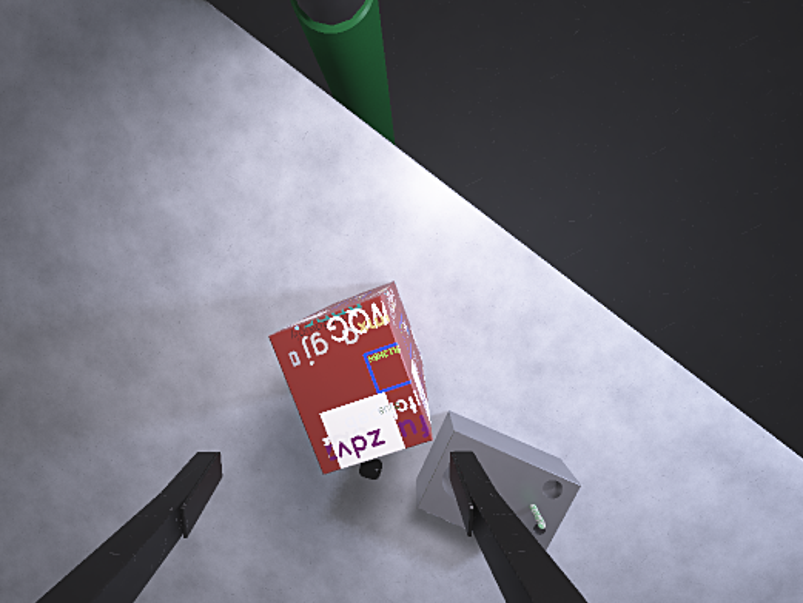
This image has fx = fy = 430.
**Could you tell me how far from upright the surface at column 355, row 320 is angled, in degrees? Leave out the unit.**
90

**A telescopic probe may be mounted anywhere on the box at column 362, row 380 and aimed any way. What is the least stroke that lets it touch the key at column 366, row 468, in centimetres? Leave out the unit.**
9.9

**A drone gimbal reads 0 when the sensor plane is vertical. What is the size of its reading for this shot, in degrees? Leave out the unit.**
85

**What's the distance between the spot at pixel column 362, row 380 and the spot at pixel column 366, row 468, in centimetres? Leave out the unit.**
29.4

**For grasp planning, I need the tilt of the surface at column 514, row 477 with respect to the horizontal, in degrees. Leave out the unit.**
0

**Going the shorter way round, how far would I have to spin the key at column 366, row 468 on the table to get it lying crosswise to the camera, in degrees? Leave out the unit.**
15

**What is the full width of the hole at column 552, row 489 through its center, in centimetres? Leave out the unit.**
2.1

